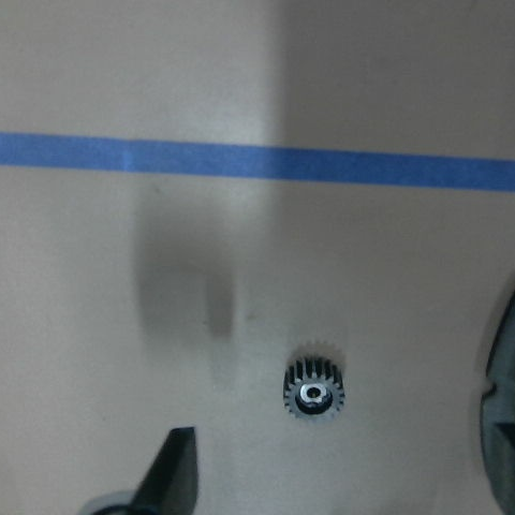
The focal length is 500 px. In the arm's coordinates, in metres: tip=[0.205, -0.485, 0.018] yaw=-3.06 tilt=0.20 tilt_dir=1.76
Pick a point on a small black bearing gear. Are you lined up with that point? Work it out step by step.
Small black bearing gear: at (312, 386)
Going straight down, the gripper lands at: (336, 408)
Offset right in the picture ≈ -0.007 m
Offset up in the picture ≈ 0.008 m
Picture right, in the arm's axes = (cos(yaw), sin(yaw)) = (cos(-3.06), sin(-3.06)) = (-0.997, -0.082)
Picture up, in the arm's axes = (-sin(yaw), cos(yaw)) = (0.082, -0.997)
Move = offset right × picture right + offset up × picture up = -0.007 × (-0.997, -0.082) + 0.008 × (0.082, -0.997) = (0.008, -0.007) m
New position = tip + move = (0.205, -0.485) + (0.008, -0.007) = (0.213, -0.492) m
Distance to move = √(0.008² + (-0.007)²) = 0.011 m
Lined up (within 0.02 m)? 0.011 < 0.02, so yes
